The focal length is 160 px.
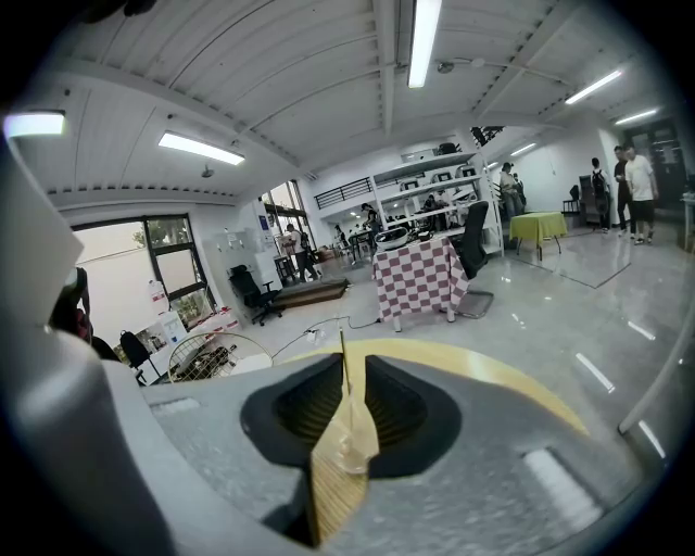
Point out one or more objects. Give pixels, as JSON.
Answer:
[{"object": "cup", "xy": [351, 438]}]

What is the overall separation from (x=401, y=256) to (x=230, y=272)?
125.64 inches

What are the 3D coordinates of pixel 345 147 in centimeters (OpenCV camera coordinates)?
(-11.7, -258.2, 285.0)

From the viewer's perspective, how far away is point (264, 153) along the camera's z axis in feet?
7.83

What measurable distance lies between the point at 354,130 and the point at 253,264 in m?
3.53

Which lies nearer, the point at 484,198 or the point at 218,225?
the point at 484,198

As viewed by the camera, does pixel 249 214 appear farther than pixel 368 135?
Yes

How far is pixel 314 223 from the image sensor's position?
17.879 ft

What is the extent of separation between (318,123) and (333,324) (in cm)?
314.6

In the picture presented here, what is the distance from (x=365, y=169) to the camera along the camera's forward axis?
5162 millimetres

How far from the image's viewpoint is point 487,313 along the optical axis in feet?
4.21

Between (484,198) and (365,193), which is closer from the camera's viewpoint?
(484,198)

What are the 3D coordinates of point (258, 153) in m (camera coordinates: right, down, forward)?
(-1.653, -2.155, 2.317)

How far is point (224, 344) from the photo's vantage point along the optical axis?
228.1cm

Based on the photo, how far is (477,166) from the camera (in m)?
2.28

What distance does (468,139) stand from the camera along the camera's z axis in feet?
7.57

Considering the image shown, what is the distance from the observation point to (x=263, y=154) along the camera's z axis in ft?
7.88

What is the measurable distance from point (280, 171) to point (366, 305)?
3399 mm
